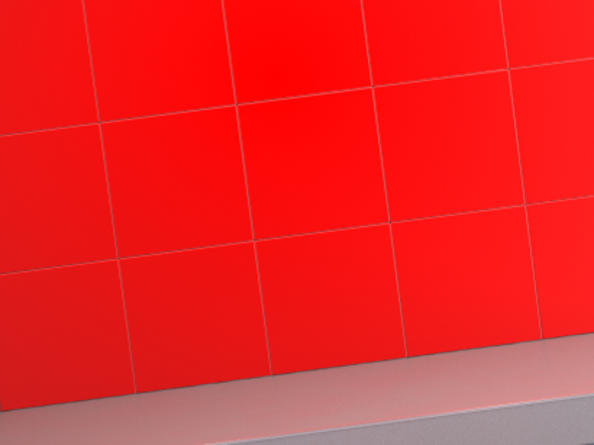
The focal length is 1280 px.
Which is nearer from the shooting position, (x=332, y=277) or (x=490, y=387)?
(x=490, y=387)

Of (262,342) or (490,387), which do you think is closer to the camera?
(490,387)

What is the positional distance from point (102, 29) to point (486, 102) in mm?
1418

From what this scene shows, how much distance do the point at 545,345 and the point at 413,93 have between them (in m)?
1.02

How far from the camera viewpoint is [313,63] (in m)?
4.63

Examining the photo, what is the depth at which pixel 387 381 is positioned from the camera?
4.44m

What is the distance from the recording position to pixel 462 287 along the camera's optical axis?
4.73 metres

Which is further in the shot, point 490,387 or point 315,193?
point 315,193

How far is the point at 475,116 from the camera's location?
15.3 ft

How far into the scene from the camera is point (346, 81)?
15.2 feet

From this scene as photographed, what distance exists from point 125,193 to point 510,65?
148cm

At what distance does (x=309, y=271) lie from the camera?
4.72m

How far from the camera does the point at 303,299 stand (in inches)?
186

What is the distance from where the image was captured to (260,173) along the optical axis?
4675 millimetres

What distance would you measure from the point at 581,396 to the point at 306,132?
1380 mm

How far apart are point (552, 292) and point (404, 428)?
105 centimetres

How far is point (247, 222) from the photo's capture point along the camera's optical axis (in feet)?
15.4

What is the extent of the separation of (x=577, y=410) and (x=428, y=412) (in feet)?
1.48

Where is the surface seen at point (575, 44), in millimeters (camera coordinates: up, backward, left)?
(648, -4643, -1015)

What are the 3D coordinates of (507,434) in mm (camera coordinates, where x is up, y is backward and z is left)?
(-641, -3976, -642)

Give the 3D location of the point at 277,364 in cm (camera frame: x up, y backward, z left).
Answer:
(-52, -475, 7)
